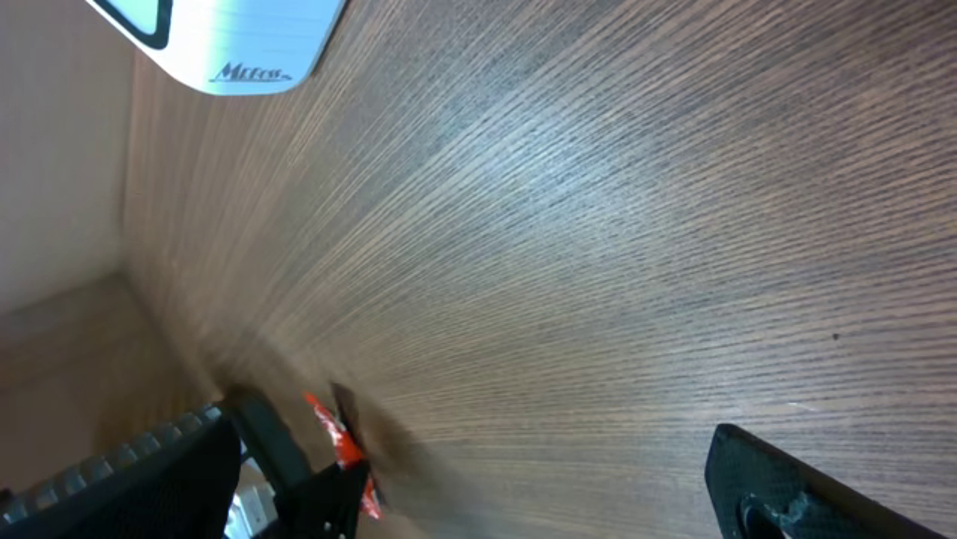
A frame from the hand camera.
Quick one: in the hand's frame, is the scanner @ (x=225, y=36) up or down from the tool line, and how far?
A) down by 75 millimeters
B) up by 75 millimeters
B
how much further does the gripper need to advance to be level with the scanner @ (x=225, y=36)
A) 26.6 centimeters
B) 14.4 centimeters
B
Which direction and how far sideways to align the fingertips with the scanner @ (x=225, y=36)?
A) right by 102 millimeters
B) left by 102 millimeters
B
